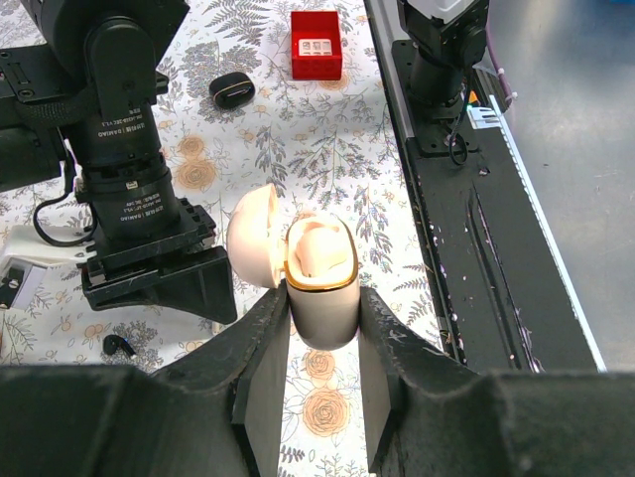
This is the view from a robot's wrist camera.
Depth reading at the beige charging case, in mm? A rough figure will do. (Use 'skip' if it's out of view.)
121

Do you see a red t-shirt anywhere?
No

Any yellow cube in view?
No

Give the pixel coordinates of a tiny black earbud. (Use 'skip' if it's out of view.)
(x=114, y=345)

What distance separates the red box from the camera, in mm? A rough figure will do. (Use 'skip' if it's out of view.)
581

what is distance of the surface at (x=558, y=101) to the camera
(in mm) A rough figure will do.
542

